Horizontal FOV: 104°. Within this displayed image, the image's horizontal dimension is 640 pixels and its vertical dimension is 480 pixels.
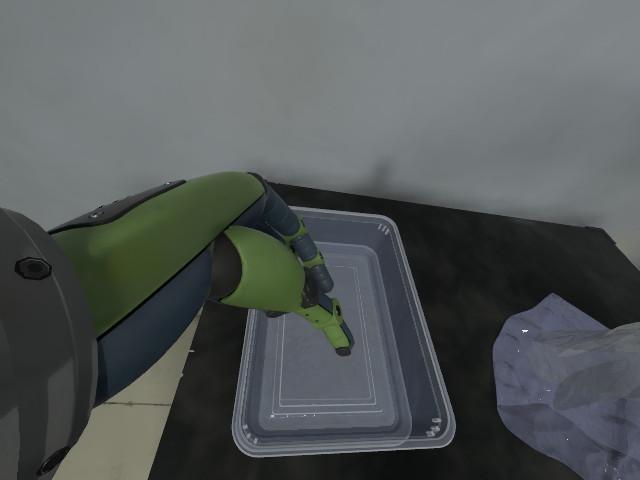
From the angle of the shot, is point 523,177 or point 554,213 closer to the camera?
point 523,177

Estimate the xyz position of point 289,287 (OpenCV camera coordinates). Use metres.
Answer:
(-0.012, 0.019, 0.101)

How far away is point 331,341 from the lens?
0.545 feet

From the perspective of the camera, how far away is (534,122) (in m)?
0.408

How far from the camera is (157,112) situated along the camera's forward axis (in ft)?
1.325

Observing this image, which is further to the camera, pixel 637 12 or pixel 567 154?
pixel 567 154

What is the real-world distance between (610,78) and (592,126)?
77 mm

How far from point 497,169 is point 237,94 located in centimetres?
48.0

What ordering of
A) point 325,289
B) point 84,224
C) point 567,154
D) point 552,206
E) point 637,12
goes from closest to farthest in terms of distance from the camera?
point 84,224 → point 325,289 → point 637,12 → point 567,154 → point 552,206

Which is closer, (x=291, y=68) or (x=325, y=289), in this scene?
(x=325, y=289)

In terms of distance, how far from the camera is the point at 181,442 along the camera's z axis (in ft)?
0.763

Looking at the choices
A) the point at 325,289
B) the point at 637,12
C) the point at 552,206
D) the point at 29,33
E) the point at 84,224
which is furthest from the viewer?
the point at 552,206

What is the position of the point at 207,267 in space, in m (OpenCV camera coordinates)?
(-0.031, 0.008, 0.070)

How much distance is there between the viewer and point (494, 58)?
34.2 cm

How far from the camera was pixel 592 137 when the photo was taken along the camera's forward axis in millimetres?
426

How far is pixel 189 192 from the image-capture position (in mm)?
81

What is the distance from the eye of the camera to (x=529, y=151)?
44.8cm

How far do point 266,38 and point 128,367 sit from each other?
40.0 cm

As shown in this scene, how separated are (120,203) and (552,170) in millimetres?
655

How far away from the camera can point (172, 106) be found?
396 millimetres

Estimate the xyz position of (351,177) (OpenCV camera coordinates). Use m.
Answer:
(0.062, -0.123, 0.497)

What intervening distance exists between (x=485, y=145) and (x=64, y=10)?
0.628 meters

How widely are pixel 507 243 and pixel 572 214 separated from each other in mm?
231
